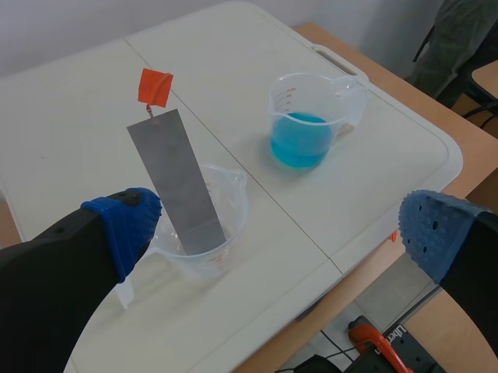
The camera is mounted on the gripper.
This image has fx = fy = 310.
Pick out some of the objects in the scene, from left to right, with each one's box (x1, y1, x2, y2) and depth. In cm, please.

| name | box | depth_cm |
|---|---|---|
| clear plastic measuring cup | [150, 165, 248, 278] | 28.6 |
| clear plastic measuring cup | [268, 73, 367, 167] | 40.5 |
| blue liquid | [271, 113, 332, 168] | 35.0 |

